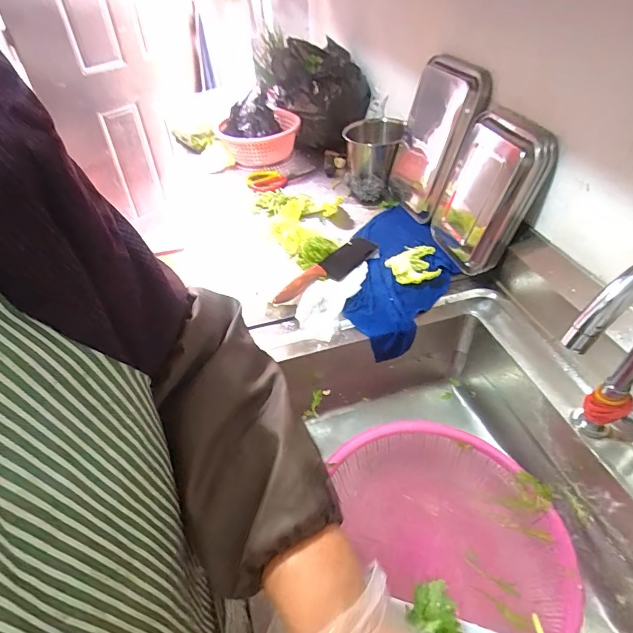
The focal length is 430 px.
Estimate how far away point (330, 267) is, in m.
0.808
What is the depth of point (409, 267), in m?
0.824
